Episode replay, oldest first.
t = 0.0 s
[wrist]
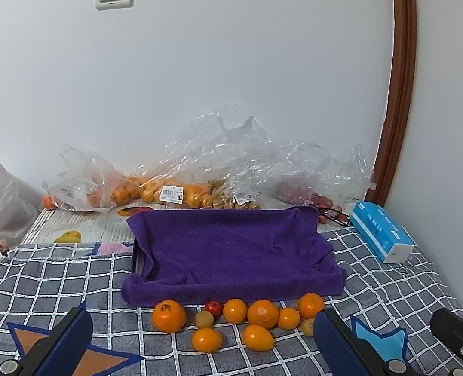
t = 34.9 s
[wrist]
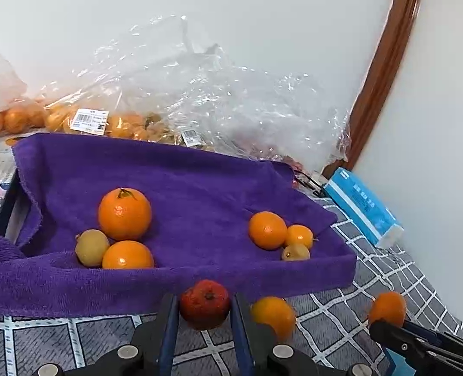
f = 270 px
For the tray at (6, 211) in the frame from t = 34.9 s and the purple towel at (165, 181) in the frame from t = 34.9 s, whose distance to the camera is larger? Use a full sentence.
Of the tray at (6, 211) in the frame from t = 34.9 s and the purple towel at (165, 181) in the frame from t = 34.9 s, the one sitting further away is the purple towel.
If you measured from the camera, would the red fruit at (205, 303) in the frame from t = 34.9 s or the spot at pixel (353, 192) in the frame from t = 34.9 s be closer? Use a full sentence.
Of the two, the red fruit at (205, 303) in the frame from t = 34.9 s and the spot at pixel (353, 192) in the frame from t = 34.9 s, the one nearest the camera is the red fruit at (205, 303) in the frame from t = 34.9 s.
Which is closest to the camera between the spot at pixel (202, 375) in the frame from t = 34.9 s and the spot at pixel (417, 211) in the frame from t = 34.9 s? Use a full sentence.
In the depth comparison of the spot at pixel (202, 375) in the frame from t = 34.9 s and the spot at pixel (417, 211) in the frame from t = 34.9 s, the closer one is the spot at pixel (202, 375) in the frame from t = 34.9 s.
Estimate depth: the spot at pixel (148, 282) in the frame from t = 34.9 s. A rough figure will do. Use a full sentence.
The spot at pixel (148, 282) in the frame from t = 34.9 s has a depth from the camera of 14 centimetres.
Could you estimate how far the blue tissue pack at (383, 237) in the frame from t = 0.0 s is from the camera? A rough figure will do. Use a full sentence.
The blue tissue pack at (383, 237) in the frame from t = 0.0 s sits 48 centimetres from the camera.
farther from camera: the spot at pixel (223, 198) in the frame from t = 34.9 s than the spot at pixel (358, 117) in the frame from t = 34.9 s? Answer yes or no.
No.
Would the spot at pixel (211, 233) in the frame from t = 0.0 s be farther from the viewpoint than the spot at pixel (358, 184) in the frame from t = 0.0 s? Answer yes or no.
No.
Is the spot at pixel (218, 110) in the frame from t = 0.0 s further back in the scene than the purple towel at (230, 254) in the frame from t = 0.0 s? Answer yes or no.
Yes.
